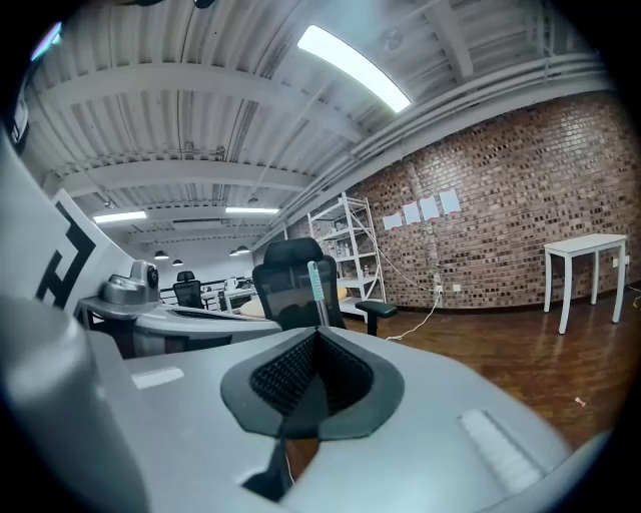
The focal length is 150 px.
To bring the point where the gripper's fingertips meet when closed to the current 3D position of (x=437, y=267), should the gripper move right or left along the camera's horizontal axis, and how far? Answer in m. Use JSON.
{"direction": "right", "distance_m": 1.664}

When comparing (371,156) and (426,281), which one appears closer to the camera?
(426,281)

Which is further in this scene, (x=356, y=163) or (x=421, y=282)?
(x=356, y=163)

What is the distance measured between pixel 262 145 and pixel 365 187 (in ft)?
6.358

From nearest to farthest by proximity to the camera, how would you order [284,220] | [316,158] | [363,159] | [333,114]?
1. [333,114]
2. [363,159]
3. [316,158]
4. [284,220]

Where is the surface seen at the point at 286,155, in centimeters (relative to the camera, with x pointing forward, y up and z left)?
(248.7, 182.7, 61.0)

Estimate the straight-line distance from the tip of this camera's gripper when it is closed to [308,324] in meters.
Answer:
0.807

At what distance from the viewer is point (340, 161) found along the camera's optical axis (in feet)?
7.547

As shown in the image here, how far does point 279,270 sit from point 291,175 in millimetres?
2773

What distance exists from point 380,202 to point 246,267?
190.62 inches

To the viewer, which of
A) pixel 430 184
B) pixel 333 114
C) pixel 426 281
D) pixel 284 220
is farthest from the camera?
pixel 284 220

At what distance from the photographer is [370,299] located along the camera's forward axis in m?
2.705

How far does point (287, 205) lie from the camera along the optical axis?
12.448 ft

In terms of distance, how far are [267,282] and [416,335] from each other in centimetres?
178.4

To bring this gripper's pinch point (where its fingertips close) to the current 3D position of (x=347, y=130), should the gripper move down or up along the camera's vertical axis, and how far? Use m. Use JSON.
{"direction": "up", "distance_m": 1.769}

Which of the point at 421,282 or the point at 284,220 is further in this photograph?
the point at 284,220

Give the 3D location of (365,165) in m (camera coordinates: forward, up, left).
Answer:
(2.545, 1.661, -0.848)

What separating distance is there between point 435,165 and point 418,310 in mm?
2164

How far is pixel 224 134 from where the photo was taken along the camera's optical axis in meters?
1.638

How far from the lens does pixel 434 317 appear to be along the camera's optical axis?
5.758 feet

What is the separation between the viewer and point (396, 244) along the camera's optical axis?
2.296m

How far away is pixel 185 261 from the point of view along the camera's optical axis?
4.280 metres

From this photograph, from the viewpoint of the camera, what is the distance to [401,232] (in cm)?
220.8

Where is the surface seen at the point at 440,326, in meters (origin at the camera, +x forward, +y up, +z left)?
(1.499, -0.903, -1.509)

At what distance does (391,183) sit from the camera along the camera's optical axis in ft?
7.303

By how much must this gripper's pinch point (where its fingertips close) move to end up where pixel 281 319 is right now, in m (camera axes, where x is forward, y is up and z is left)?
(0.705, -0.318, 0.210)

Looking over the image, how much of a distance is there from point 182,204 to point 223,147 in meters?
2.392
